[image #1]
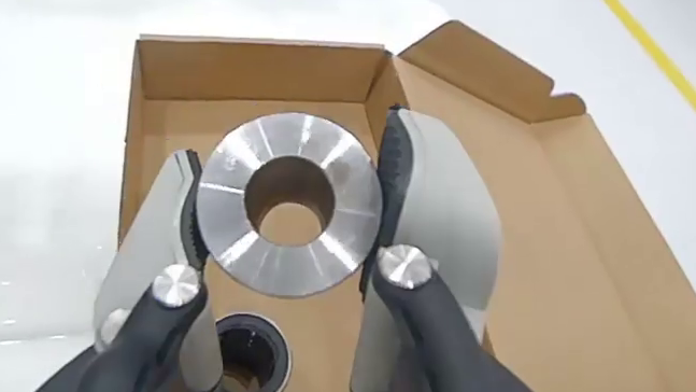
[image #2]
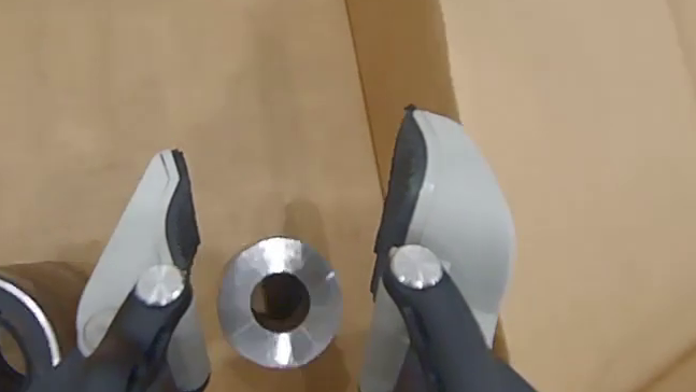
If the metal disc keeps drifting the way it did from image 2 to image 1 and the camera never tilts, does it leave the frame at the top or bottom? Top
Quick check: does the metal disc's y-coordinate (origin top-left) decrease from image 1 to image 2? No
